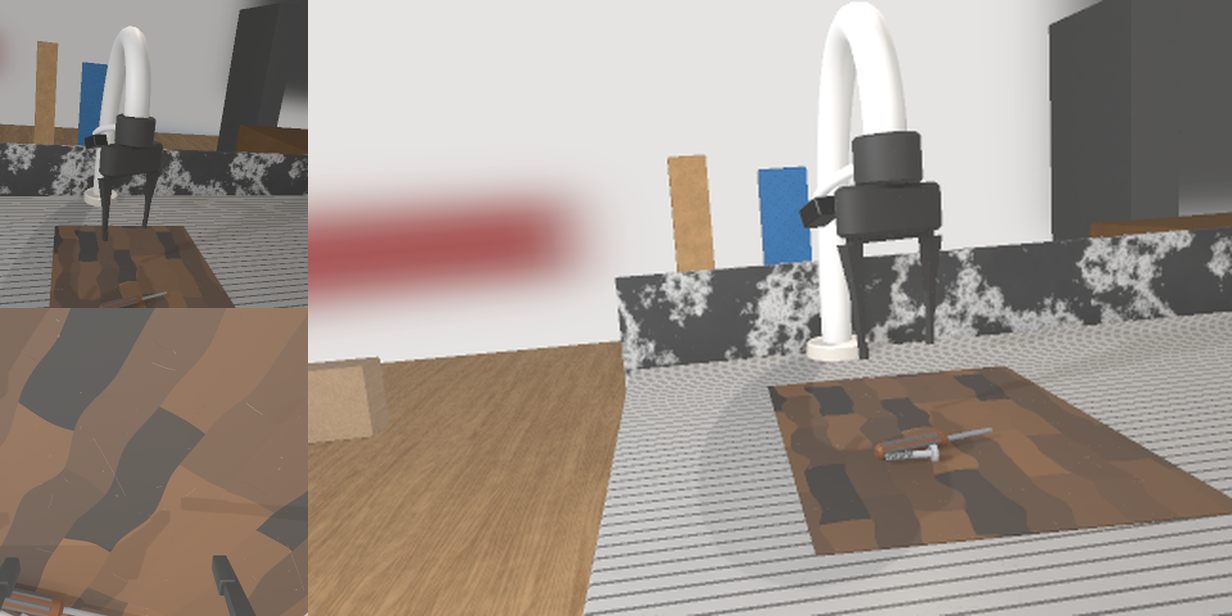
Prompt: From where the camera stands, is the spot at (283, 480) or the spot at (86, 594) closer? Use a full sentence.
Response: When the spot at (283, 480) and the spot at (86, 594) are compared by distance to the camera, the closer is the spot at (283, 480).

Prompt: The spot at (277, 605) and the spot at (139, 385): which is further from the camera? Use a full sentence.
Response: Checking the spot at (277, 605) against the spot at (139, 385), the farther from the camera turns out to be the spot at (277, 605).

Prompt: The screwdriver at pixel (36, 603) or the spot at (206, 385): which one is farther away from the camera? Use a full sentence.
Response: Looking at the screwdriver at pixel (36, 603) and the spot at (206, 385), the one further back is the screwdriver at pixel (36, 603).

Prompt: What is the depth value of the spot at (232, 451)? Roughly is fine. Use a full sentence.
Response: The range from the camera to the spot at (232, 451) is 23 cm.

